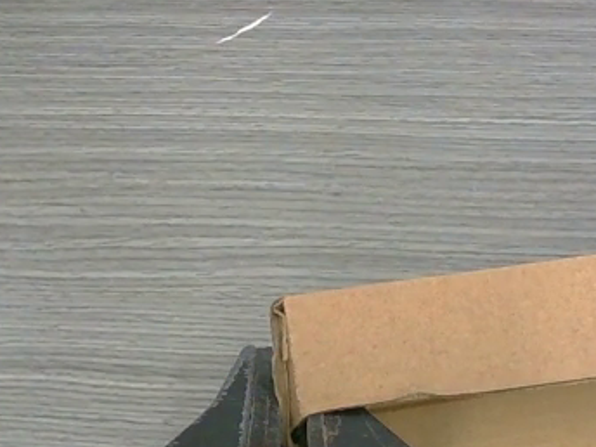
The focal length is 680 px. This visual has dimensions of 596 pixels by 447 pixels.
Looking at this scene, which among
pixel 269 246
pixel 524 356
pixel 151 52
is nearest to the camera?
pixel 524 356

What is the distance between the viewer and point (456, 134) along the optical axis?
0.246 metres

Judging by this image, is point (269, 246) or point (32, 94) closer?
point (269, 246)

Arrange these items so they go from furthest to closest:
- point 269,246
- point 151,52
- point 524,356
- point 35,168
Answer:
point 151,52 → point 35,168 → point 269,246 → point 524,356

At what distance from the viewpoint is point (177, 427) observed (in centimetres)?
19.6

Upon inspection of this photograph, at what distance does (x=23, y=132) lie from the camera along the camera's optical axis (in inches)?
10.15

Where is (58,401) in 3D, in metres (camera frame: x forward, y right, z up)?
(0.203, -0.073, -0.054)

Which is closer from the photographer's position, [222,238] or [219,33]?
[222,238]

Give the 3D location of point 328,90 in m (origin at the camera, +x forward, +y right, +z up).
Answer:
(0.259, 0.011, 0.049)

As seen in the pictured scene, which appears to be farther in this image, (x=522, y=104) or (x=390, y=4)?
(x=390, y=4)

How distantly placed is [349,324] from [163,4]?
21.5 cm

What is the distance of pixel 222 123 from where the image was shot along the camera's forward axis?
0.254 metres

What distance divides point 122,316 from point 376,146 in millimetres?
105

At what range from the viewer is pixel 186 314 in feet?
0.706

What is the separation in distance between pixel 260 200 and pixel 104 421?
89 millimetres

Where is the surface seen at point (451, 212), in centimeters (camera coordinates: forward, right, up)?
(22.9, 5.1, 0.3)

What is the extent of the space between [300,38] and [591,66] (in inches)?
4.35

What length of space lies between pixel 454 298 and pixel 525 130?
15.0 centimetres

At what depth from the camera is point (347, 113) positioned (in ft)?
0.831

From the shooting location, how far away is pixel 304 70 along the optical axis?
0.871ft

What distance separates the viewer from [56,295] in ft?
0.726

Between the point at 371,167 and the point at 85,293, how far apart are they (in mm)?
105

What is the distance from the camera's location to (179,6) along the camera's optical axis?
0.287 m
